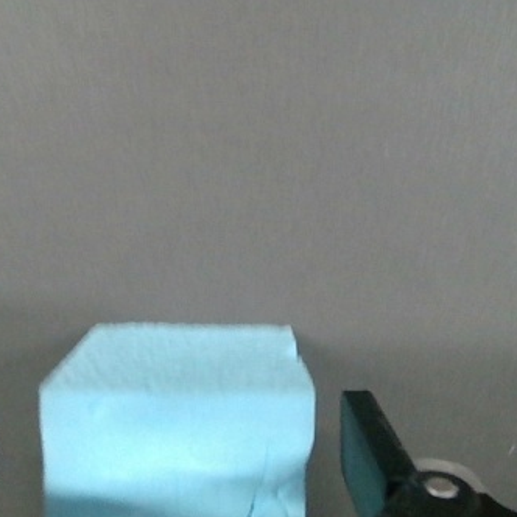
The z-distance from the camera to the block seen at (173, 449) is 13.5 centimetres.
